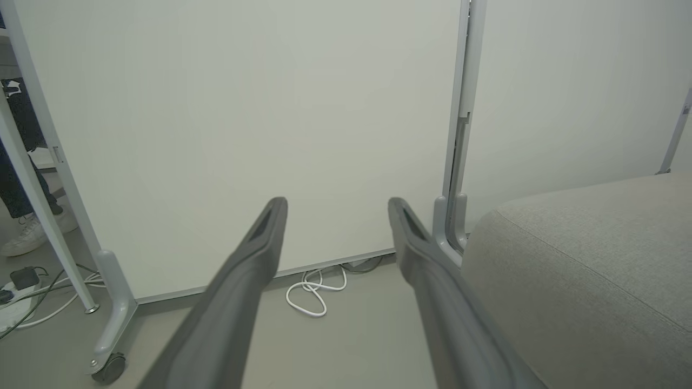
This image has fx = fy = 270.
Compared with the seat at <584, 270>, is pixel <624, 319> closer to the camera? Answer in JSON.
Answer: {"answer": true}
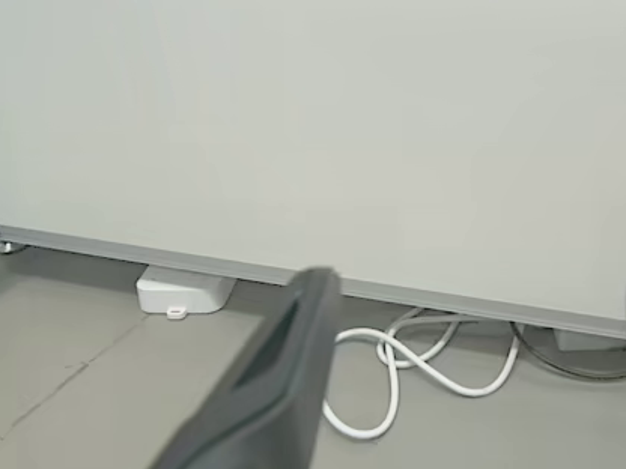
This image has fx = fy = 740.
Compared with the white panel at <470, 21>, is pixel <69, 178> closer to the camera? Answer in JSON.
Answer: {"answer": false}
